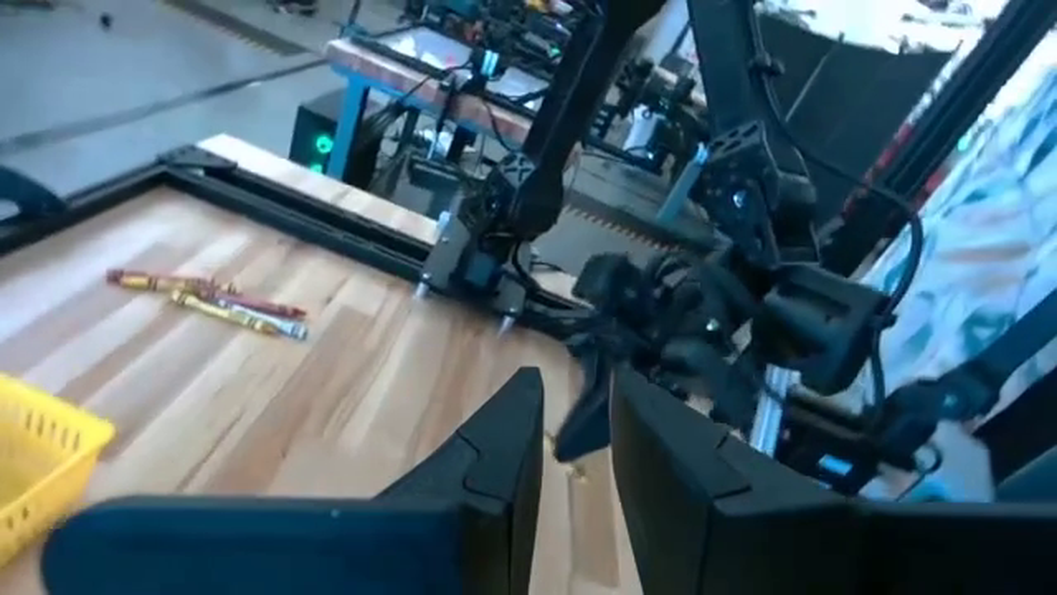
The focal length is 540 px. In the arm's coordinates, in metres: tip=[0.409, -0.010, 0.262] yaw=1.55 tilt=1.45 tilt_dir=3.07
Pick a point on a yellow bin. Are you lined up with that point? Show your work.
Yellow bin: pixel (56, 437)
Spot straight below the gripper: below the picture
Gap right in the picture ~ -0.205 m
Gap up in the picture ~ 0.136 m
Picture right, in the arm's axes = (cos(yaw), sin(yaw)) = (cos(1.55), sin(1.55)) = (0.021, 1.000)
Picture up, in the arm's axes = (-sin(yaw), cos(yaw)) = (-1.000, 0.021)
Move = gap right * picture right + gap up * picture up = -0.205 * (0.021, 1.000) + 0.136 * (-1.000, 0.021) = (-0.140, -0.202) m
Target = tip + move = (0.409, -0.010) + (-0.140, -0.202) = (0.269, -0.212) m
Length of the move = sqrt((-0.140)**2 + (-0.202)**2) = 0.246 m
Lined up (within 0.02 m)? 0.246 >= 0.02, so no
